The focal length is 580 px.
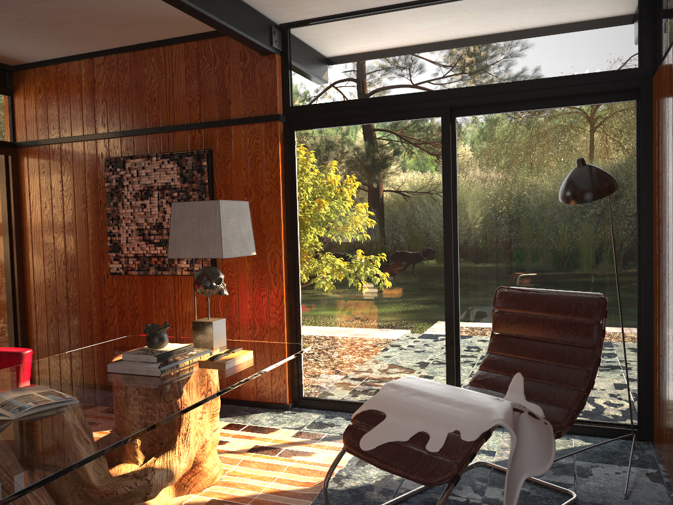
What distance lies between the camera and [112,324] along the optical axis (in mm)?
4447

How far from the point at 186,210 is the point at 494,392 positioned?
1.71m

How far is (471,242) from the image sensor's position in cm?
355

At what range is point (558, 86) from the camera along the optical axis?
3.26 m

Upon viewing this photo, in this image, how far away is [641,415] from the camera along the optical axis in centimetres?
320

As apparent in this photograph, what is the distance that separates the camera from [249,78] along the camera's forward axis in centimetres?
390

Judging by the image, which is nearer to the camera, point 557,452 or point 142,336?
point 557,452

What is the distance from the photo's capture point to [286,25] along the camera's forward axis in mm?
3853

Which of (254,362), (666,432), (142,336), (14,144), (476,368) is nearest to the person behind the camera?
(254,362)

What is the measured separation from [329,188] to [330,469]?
6.47ft

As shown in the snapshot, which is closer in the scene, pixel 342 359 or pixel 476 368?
pixel 476 368

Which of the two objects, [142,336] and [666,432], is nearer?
[666,432]

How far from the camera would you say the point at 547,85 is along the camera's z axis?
3283 mm

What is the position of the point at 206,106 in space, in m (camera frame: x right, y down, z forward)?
(-0.90, -1.01, 4.04)

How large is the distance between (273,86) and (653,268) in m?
2.52

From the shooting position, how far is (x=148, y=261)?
4.20 metres

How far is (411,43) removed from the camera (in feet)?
11.7

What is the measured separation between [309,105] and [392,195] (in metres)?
0.82

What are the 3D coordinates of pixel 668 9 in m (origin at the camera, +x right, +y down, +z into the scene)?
(1.61, -1.18, 2.83)

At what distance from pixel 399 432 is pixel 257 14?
2665mm

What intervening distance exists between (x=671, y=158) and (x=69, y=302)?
4185 millimetres

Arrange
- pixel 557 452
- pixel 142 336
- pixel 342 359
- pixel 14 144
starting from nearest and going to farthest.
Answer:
pixel 557 452
pixel 142 336
pixel 342 359
pixel 14 144

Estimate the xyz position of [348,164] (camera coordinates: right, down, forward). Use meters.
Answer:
(0.07, -0.57, 3.76)
